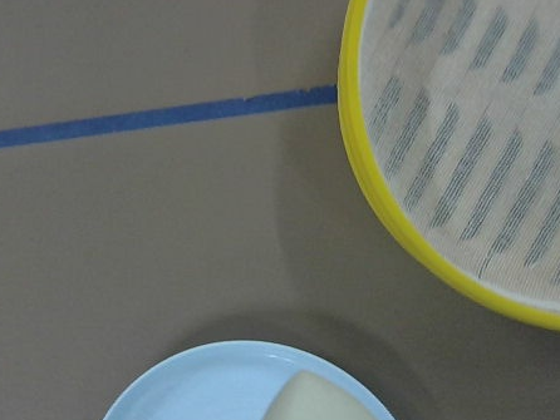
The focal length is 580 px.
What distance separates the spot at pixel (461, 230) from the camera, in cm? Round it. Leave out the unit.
28
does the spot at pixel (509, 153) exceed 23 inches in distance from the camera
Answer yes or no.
no
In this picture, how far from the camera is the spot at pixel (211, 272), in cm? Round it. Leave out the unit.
32
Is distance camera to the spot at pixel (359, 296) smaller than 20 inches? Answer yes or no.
yes
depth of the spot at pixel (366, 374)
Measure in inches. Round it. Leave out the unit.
12
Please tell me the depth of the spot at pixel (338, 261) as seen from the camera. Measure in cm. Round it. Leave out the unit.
31
